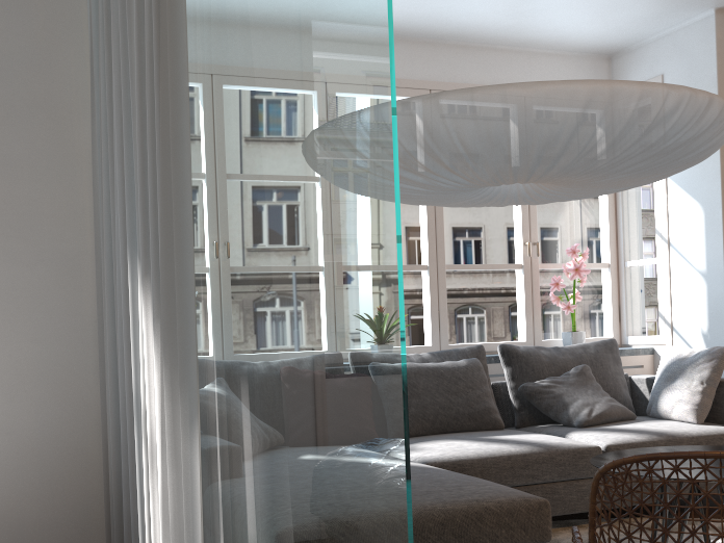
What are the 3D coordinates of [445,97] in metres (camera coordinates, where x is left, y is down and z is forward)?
(-0.23, -0.48, 2.61)

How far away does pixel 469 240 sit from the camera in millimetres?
54852

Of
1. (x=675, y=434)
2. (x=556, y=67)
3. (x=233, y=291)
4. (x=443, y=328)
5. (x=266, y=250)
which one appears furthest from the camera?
(x=556, y=67)

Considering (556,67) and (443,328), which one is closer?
(443,328)

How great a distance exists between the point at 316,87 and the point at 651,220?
5804 centimetres

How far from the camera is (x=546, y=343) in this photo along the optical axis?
6029 mm

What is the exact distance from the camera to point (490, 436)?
4516 millimetres

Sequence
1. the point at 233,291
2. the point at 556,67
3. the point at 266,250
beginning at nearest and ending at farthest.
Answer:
the point at 266,250
the point at 233,291
the point at 556,67

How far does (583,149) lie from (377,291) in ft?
4.69

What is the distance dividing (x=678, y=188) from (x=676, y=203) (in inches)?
3.5

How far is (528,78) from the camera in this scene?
6.13 m

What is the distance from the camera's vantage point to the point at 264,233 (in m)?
2.06

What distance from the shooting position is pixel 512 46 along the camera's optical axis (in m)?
6.07

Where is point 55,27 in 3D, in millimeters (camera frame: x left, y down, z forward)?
(1326, -1051, 4048)

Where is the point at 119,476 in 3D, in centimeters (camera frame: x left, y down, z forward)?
(93, 79, 346)

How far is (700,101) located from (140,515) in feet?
7.00

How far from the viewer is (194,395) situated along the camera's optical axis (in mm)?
2368

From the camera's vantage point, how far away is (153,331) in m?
2.64

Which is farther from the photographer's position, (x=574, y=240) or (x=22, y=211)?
(x=574, y=240)

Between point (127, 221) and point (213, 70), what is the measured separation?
0.77 m

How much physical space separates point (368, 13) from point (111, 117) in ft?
7.16

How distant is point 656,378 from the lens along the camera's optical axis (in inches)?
203

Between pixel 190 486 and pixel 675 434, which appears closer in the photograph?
pixel 190 486
